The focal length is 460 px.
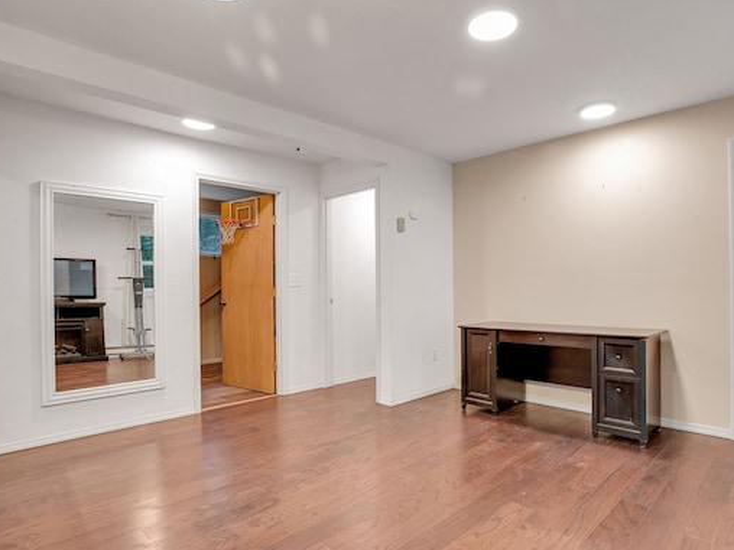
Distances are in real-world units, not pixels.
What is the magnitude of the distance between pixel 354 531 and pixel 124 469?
162cm

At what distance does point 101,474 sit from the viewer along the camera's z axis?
283 cm

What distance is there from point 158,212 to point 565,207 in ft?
11.3

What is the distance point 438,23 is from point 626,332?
2.43m

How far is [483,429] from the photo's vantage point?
3.45 m

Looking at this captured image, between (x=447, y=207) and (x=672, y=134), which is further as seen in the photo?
(x=447, y=207)

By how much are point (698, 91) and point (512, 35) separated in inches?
62.8

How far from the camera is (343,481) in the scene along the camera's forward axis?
103 inches

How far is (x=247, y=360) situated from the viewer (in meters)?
5.06

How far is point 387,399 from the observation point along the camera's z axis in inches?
166

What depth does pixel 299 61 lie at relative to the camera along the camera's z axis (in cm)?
266

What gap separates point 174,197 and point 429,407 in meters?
2.88

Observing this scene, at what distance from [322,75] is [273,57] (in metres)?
0.33

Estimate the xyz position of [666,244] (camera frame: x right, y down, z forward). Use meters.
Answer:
(2.26, -0.23, 3.32)

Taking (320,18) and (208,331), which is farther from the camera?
(208,331)

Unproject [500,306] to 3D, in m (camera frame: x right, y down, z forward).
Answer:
(1.30, 0.31, 4.38)

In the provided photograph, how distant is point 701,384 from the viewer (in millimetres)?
3147

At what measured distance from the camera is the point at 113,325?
12.4 ft

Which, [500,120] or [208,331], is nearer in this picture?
[500,120]

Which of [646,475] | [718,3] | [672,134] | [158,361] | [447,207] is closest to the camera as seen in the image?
[718,3]

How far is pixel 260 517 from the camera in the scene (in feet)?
7.36

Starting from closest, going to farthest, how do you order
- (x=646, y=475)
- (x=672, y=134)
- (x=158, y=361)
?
(x=646, y=475) → (x=672, y=134) → (x=158, y=361)

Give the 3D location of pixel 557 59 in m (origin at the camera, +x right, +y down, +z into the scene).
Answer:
(1.08, -1.22, 2.56)
